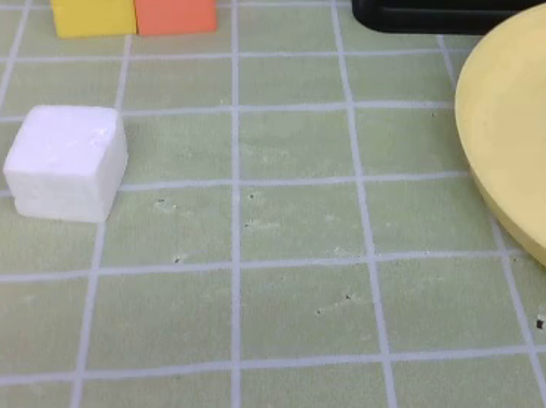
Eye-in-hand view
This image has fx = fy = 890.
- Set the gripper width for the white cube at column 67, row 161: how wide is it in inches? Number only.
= 1.7
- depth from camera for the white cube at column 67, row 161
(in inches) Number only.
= 12.7
